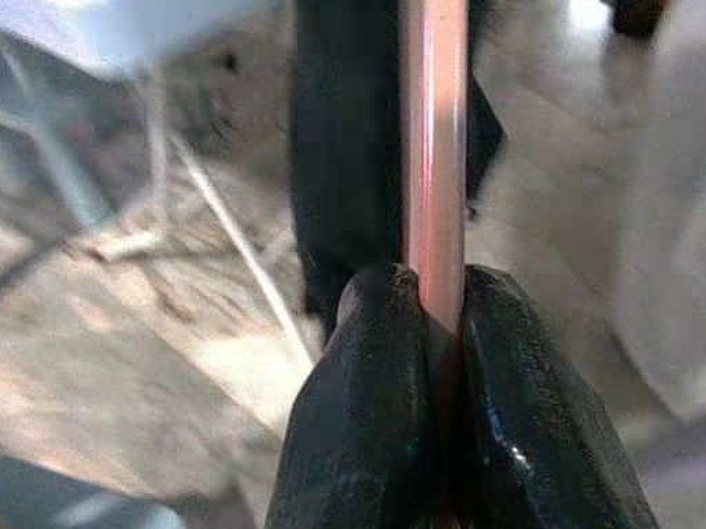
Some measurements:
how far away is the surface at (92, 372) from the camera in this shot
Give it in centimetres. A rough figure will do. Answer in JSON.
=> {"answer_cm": 101}
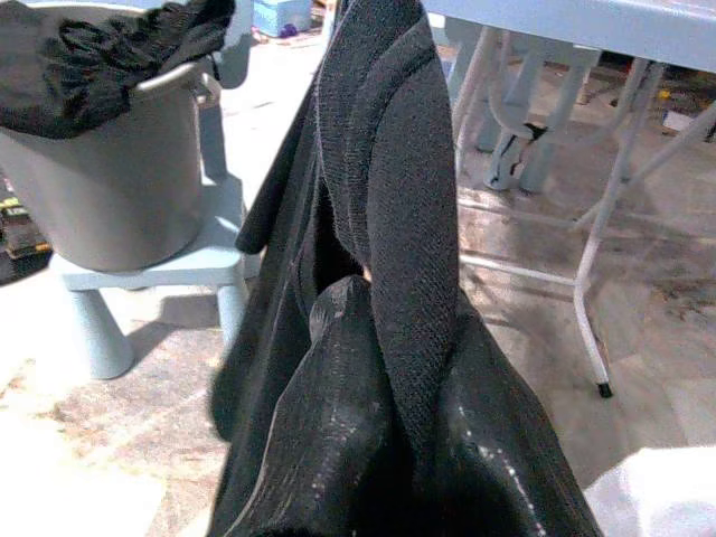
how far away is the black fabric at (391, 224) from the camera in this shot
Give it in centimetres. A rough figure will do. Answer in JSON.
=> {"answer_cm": 6}
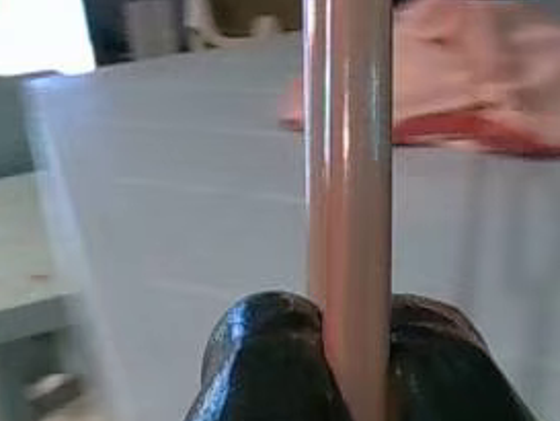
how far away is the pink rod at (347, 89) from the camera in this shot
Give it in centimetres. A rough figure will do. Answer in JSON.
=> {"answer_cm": 9}
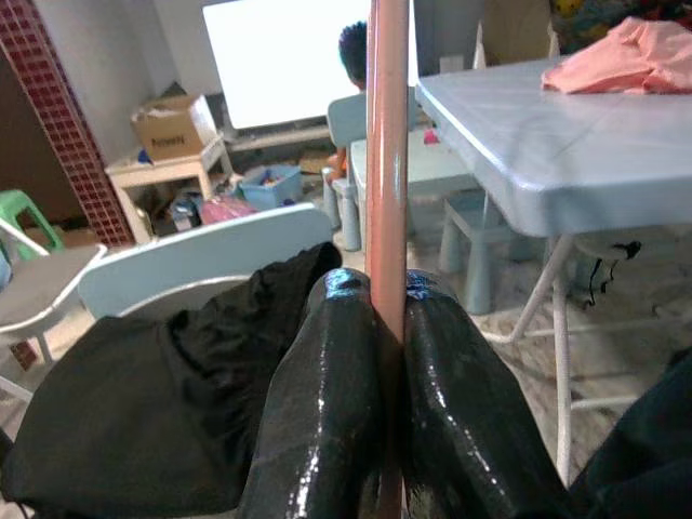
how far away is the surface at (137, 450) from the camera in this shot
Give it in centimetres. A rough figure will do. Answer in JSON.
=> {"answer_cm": 37}
